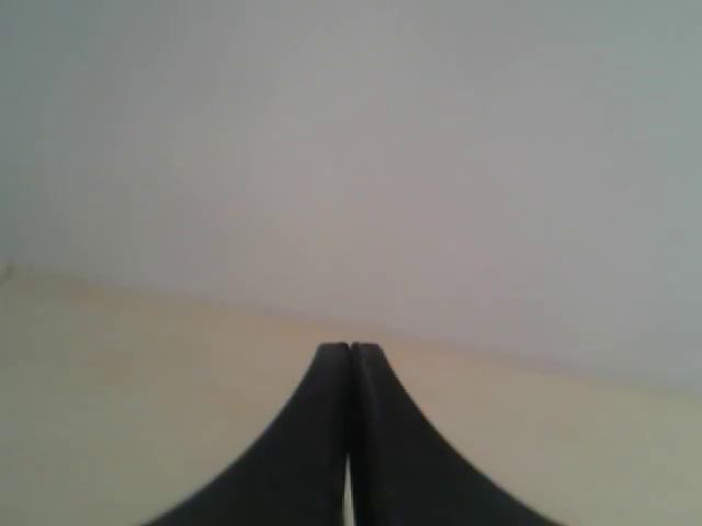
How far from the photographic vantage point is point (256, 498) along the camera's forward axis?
63 millimetres

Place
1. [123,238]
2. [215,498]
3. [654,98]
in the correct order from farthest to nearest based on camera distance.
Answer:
[123,238] → [654,98] → [215,498]

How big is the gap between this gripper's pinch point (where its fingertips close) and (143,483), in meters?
0.361

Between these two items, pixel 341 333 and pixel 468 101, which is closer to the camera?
pixel 468 101

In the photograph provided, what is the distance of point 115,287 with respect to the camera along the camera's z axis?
23.25 inches

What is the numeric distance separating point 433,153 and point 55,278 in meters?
0.423

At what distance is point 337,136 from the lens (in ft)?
1.578

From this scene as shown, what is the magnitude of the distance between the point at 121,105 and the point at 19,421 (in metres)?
0.276

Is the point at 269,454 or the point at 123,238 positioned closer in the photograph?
the point at 269,454

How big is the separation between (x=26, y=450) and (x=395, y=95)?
1.318 ft

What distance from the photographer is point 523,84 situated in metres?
0.437

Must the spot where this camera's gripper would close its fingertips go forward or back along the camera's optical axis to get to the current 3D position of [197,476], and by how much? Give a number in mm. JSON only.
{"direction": "forward", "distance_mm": 300}

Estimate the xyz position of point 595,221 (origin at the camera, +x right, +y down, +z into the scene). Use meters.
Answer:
(0.232, -0.016, 0.513)

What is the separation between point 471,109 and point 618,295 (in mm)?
263

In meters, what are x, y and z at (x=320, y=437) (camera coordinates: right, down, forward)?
(-0.004, 0.029, 0.078)

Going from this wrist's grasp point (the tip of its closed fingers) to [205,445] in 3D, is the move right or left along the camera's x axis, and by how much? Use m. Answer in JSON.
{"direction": "left", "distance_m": 0.119}

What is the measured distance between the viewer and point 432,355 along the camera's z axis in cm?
58.5

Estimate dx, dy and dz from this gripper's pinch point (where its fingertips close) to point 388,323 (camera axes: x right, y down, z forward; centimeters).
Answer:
(4.3, 6.3, 47.8)

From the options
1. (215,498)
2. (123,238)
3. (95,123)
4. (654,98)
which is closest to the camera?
(215,498)

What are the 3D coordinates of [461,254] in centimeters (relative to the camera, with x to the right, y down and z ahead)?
(11.3, 1.6, 54.5)

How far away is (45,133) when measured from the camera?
1.684 ft

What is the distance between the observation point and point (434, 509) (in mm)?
61

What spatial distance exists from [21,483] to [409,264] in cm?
37.2

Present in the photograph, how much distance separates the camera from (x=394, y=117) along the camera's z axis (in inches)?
18.29

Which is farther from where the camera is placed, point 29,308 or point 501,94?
point 29,308

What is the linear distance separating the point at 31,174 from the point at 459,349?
1.564ft

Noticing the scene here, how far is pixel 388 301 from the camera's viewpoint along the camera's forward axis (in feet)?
1.911
